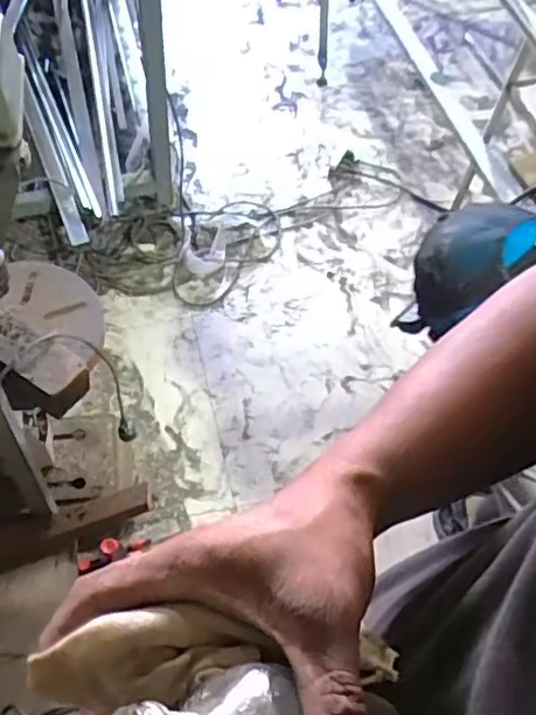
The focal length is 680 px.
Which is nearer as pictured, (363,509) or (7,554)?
(363,509)

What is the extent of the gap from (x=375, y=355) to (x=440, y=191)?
1.911ft

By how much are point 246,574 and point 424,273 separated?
0.737 metres

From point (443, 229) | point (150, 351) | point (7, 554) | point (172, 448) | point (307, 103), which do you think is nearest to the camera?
point (443, 229)

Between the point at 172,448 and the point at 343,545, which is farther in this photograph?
the point at 172,448

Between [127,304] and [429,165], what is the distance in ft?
3.256

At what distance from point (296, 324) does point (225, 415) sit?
13.71 inches

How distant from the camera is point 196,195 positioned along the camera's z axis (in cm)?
220.7

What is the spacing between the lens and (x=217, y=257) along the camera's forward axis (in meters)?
2.057

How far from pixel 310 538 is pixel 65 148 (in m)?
1.954

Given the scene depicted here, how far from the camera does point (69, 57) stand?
2499 millimetres

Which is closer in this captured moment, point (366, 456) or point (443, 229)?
point (366, 456)

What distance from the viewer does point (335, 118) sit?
93.28 inches

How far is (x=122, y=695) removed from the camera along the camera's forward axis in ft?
0.909

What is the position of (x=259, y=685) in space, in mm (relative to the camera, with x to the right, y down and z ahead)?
(-4, 134, 267)

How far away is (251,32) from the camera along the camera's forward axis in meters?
2.588

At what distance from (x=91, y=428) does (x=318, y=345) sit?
0.669 metres

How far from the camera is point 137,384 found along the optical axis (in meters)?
1.814

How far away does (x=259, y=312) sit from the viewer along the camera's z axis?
6.456 feet

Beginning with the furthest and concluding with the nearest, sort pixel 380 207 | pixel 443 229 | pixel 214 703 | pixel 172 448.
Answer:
pixel 380 207 → pixel 172 448 → pixel 443 229 → pixel 214 703

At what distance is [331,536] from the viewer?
0.317 metres

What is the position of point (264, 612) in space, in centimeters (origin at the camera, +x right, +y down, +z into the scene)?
(-0.2, 11.3, 29.2)

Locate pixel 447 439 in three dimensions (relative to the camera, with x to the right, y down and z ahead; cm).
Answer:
(9.6, 4.7, 39.1)
